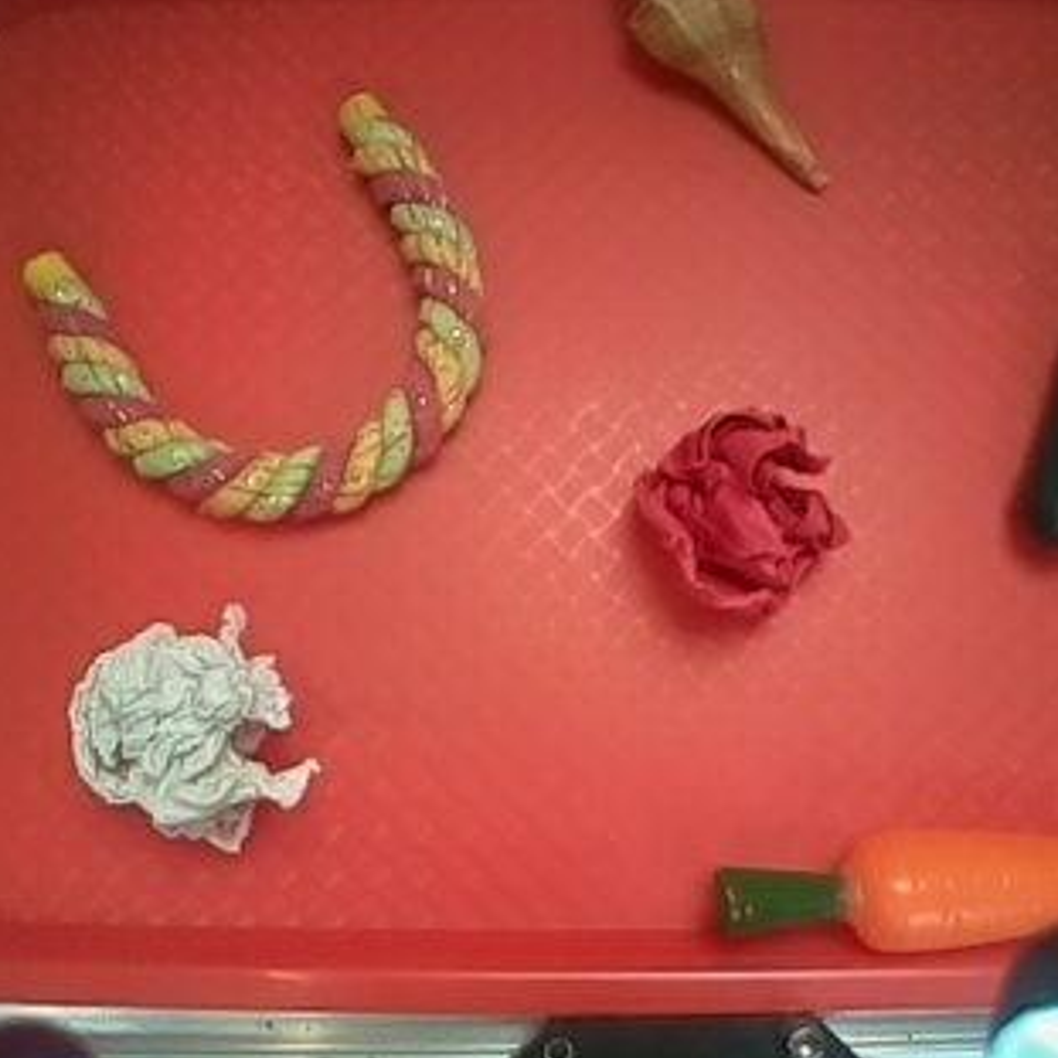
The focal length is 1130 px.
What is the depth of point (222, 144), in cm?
30.6
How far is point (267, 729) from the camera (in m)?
0.262
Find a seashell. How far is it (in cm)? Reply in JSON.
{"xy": [722, 45], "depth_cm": 29.7}
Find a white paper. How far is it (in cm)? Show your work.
Position in the image: (185, 729)
Edges: (94, 795), (283, 687)
Size in the image = √((283 − 94)² + (795 − 687)²) = 218 px
Actual size ≈ 5.1 cm
Distance from the camera = focal length × actual size ÷ size in the image = 1130 × 5.1 ÷ 218 = 26.4 cm
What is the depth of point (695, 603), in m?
0.293
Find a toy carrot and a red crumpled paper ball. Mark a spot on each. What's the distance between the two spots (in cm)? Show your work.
Toy carrot: pixel (978, 889), depth ≈ 26.5 cm
Red crumpled paper ball: pixel (739, 511), depth ≈ 25.7 cm
Offset in the image plane ≈ 10.6 cm
Depth offset = 26.5 − 25.7 = 0.8 cm
Straight-line distance = √(offset in the image plane² + depth offset²) = √(10.6² + 0.8²) = 10.6 cm
